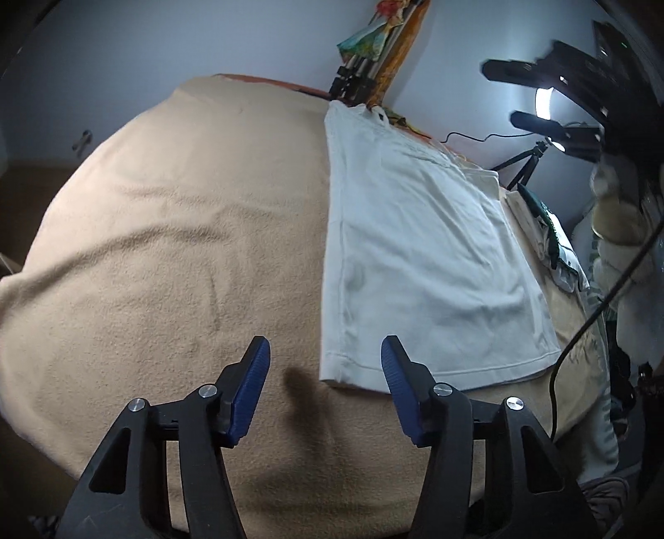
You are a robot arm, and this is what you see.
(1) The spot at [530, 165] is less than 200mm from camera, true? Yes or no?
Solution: no
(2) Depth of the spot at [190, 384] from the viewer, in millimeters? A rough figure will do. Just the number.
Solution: 109
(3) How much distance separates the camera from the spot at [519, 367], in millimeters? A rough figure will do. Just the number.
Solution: 195
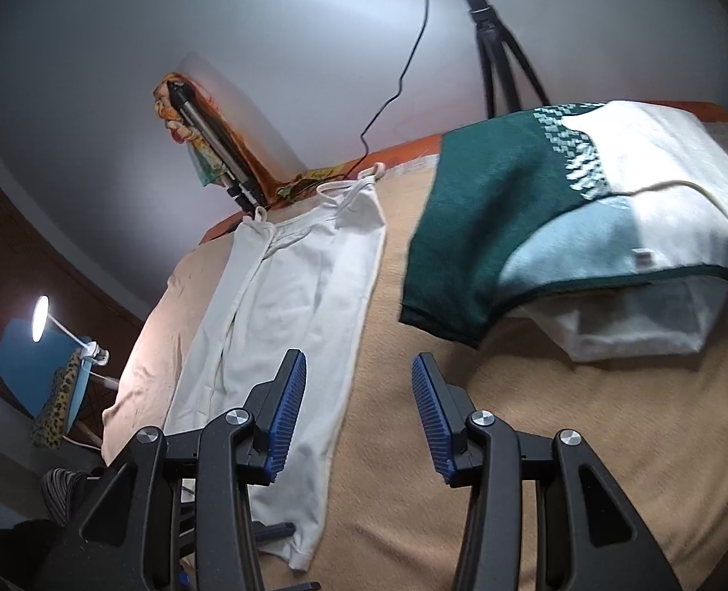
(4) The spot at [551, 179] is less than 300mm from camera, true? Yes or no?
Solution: yes
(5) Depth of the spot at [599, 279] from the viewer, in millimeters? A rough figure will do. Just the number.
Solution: 143
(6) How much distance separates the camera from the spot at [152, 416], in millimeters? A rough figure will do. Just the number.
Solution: 371
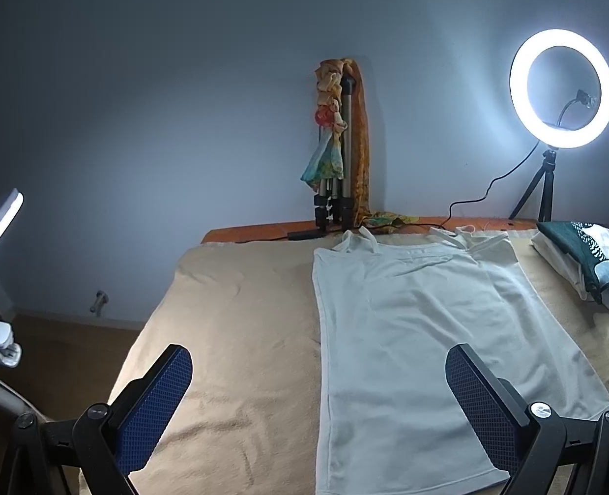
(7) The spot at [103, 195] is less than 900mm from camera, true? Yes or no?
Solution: yes
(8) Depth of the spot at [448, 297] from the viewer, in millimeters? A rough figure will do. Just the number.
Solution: 395
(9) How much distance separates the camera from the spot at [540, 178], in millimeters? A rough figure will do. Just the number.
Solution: 519
